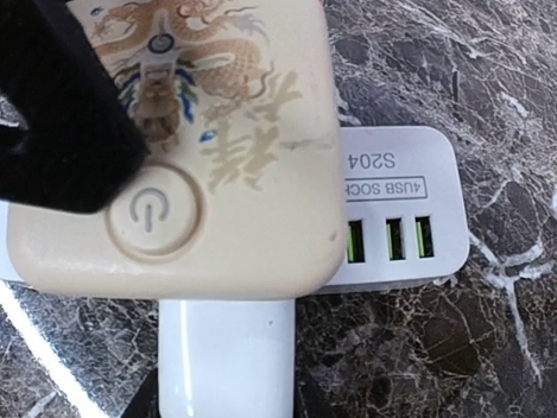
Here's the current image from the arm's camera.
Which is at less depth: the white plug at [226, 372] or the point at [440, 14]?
The white plug at [226, 372].
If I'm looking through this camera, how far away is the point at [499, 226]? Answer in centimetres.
14.9 cm.
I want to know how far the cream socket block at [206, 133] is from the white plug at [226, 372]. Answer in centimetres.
4.4 cm.
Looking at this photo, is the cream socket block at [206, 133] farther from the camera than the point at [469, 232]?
No.
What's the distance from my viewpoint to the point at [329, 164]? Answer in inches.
2.3 in.
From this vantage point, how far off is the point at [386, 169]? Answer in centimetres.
12.2 cm.
